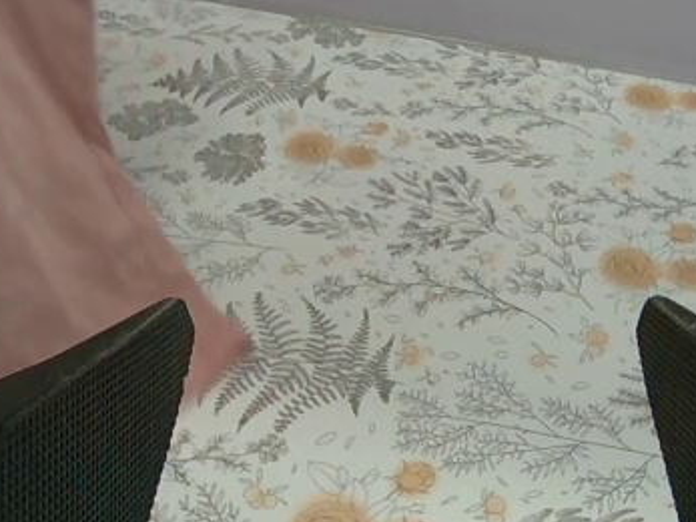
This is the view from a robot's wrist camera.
which nearer the surface at [520, 414] vs the surface at [548, 31]: The surface at [520, 414].
the surface at [592, 91] distance to camera: 656 mm.
farther from viewpoint the surface at [99, 500] vs the surface at [674, 185]: The surface at [674, 185].
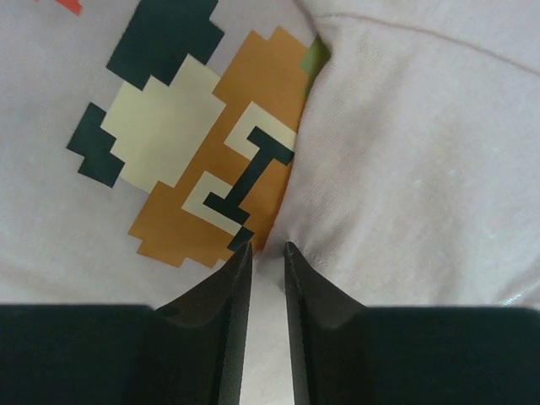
the surface at [510, 86] distance to camera: 147 mm.
farther from viewpoint the surface at [499, 27] vs the surface at [320, 299]: The surface at [499, 27].
